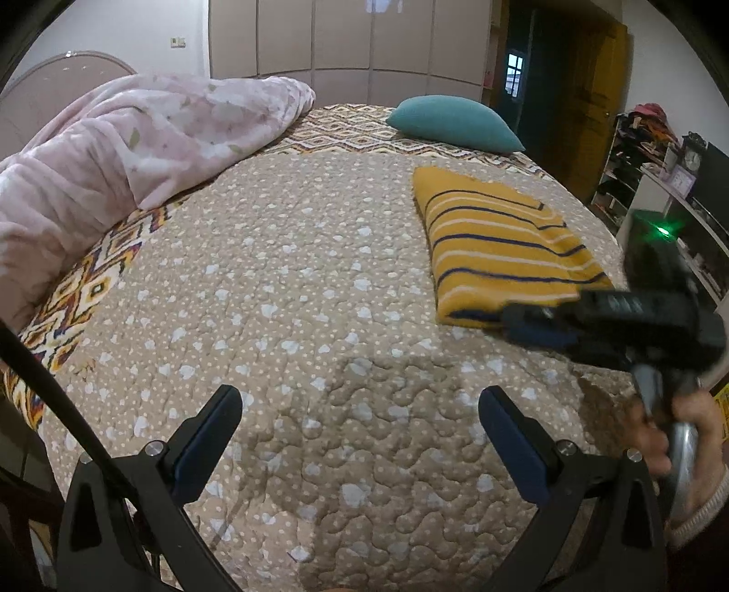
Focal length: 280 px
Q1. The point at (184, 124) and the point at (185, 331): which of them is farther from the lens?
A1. point at (184, 124)

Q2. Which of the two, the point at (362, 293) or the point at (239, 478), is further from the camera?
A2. point at (362, 293)

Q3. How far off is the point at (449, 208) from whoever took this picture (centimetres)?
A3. 29.3

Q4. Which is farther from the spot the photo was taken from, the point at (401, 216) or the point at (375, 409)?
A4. point at (401, 216)

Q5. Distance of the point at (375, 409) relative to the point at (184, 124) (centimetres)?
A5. 61.3

